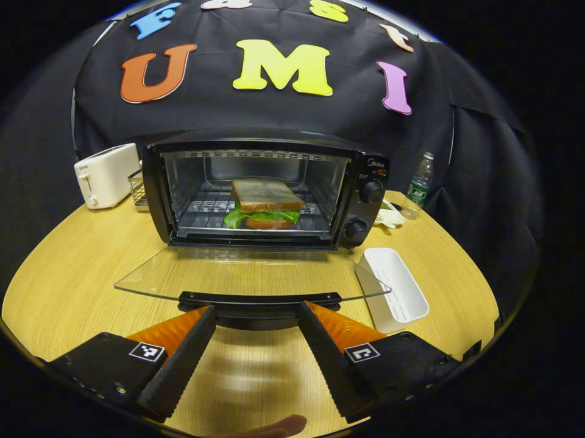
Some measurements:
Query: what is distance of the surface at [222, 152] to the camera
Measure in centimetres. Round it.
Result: 20 cm.
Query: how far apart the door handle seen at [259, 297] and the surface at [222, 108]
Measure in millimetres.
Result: 625 mm.
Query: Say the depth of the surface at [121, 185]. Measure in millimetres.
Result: 368 mm.
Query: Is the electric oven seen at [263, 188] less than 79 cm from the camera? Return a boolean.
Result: True
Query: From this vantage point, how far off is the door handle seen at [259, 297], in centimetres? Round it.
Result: 14 cm.
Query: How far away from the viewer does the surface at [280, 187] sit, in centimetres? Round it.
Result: 34 cm.
